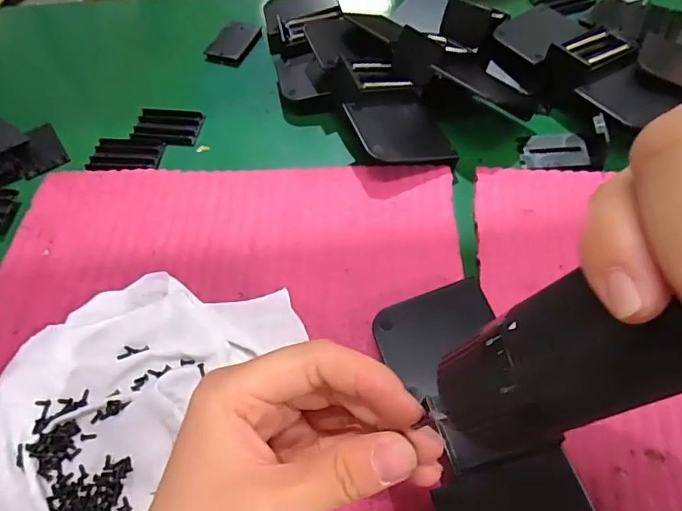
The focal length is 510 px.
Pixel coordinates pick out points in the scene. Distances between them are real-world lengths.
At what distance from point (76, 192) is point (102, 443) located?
192mm

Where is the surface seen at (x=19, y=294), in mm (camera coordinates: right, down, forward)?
(-208, 25, 328)

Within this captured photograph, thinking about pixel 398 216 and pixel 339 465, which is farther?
pixel 398 216

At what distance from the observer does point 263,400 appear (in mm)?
189

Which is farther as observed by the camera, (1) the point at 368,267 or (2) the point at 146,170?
(2) the point at 146,170

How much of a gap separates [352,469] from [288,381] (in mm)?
38

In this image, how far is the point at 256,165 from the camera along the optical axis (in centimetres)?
39.6

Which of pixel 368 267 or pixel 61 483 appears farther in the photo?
pixel 368 267

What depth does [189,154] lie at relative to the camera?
1.326 ft

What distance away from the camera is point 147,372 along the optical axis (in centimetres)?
29.8

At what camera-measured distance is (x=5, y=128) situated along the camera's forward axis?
1.356ft

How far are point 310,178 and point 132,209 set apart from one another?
130 mm

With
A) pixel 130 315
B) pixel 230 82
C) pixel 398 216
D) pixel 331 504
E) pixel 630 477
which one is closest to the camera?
pixel 331 504

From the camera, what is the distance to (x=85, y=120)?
431 mm

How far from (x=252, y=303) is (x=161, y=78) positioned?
0.842 feet

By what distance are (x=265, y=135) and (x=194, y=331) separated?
0.602 ft

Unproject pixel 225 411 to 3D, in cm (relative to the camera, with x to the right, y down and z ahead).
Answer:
(-4.2, 5.7, 18.5)

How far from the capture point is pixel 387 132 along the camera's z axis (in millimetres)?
368

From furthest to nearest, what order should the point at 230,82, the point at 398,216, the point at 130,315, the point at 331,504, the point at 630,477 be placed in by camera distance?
1. the point at 230,82
2. the point at 398,216
3. the point at 130,315
4. the point at 630,477
5. the point at 331,504

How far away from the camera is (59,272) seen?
338mm

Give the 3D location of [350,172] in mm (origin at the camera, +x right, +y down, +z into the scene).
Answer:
(7, -61, 378)

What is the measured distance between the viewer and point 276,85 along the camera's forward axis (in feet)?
1.451

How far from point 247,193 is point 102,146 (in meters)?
0.133
